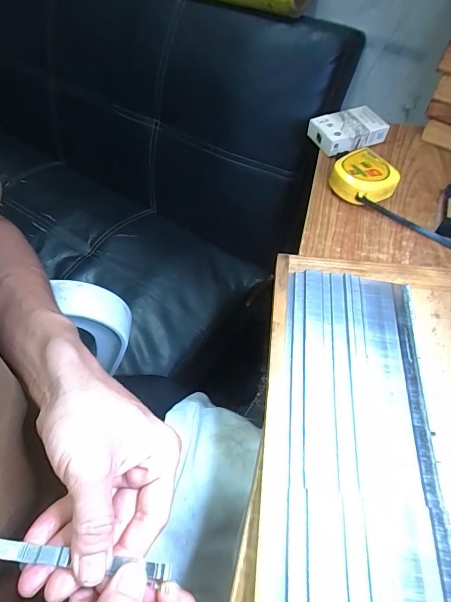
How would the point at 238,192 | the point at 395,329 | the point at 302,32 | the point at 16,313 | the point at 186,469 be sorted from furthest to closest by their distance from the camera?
the point at 238,192
the point at 302,32
the point at 186,469
the point at 395,329
the point at 16,313

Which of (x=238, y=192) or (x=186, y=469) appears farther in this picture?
(x=238, y=192)

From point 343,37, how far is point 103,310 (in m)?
0.56

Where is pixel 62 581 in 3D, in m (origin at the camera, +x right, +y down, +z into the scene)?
(-0.093, 0.160, 0.203)

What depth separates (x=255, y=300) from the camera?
83.0 cm

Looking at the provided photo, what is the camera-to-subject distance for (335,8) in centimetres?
58.9

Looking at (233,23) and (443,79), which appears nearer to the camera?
(443,79)

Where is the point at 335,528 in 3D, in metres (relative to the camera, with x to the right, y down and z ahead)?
(0.074, 0.152, 0.238)

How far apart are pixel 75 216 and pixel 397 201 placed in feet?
2.66

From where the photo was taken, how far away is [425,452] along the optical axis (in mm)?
268

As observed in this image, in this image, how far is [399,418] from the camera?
0.28 m

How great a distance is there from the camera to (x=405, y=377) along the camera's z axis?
301 mm

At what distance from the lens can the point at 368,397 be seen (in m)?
0.29

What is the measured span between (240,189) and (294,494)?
0.67 meters

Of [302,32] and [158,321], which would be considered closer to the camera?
[302,32]

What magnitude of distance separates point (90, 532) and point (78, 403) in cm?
7.2

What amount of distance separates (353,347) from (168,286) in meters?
0.54

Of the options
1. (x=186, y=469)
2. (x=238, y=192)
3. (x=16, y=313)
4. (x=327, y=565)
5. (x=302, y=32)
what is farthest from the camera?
(x=238, y=192)

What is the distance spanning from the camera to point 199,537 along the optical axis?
0.39 meters

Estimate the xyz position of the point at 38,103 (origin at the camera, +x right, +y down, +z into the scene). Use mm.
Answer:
(-555, -585, 1057)

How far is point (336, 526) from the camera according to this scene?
0.24m

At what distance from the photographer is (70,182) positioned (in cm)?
106.4

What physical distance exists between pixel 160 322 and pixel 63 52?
33.42 inches
